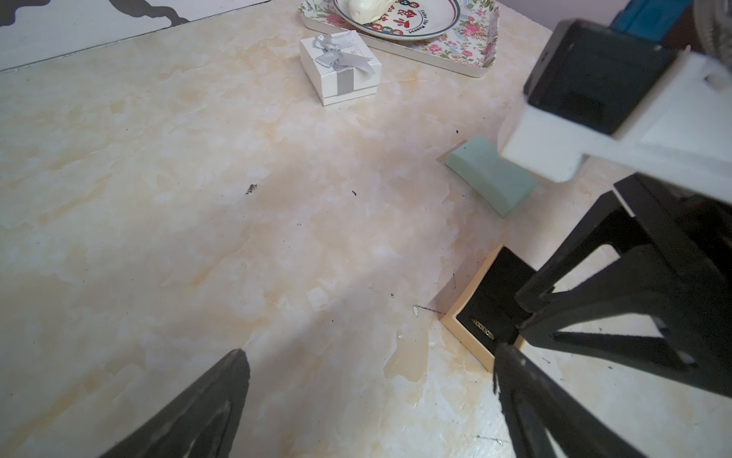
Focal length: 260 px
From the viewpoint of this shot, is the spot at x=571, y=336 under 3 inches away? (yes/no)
No
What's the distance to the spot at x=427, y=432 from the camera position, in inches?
The spot at x=427, y=432 sits 6.6 inches from the camera.
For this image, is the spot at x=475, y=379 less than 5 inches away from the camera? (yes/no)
No
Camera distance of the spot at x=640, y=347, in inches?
Seen from the camera, the spot at x=640, y=347 lies at a depth of 4.9 inches.
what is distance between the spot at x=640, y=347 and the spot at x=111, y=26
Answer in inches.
The spot at x=111, y=26 lies at a distance from the spot at x=640, y=347 of about 23.3 inches.
